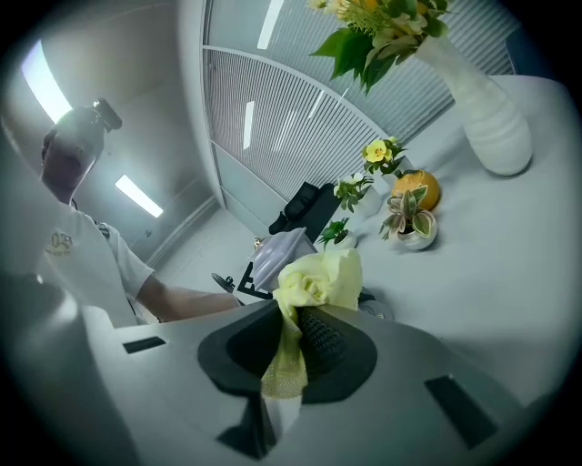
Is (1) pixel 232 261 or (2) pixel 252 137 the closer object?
(2) pixel 252 137

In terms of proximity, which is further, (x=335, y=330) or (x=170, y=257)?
(x=170, y=257)

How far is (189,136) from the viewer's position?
5.697 feet

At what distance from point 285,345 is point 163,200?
3370 millimetres

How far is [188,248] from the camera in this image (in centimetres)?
296.6

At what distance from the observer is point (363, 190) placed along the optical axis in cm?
38.0

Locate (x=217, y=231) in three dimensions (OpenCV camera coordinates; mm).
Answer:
(-1843, -13, 3299)

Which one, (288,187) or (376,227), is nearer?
(376,227)

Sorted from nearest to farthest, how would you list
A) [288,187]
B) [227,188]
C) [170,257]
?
[288,187] → [227,188] → [170,257]

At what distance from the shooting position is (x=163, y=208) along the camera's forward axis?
2.283 meters

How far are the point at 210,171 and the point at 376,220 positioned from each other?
9.179 feet

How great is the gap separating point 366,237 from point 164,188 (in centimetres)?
323.1

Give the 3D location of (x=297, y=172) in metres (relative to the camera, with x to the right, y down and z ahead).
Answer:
(0.070, -0.506, 1.109)

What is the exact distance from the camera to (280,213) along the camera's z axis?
1702 mm

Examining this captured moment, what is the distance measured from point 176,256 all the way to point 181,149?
2.452m

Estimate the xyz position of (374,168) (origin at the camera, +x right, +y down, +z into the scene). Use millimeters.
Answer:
(231, -173, 321)

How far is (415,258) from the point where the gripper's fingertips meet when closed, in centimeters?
20.7

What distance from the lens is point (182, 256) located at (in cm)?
287.2

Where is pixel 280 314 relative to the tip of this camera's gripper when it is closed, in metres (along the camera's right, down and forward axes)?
(0.000, 0.009, -0.012)

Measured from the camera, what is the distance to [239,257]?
325.9 centimetres

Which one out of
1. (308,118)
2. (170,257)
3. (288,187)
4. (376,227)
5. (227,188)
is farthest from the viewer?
(170,257)

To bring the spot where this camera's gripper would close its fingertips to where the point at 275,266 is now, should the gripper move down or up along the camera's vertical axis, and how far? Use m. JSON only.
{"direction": "up", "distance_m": 0.026}

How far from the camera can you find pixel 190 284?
273.5 cm

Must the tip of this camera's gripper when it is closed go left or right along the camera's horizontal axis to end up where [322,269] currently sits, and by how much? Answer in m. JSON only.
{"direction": "right", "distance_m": 0.033}

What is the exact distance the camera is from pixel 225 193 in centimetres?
270.6

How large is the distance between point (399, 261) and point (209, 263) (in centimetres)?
359.7

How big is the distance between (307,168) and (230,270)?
2.972 meters
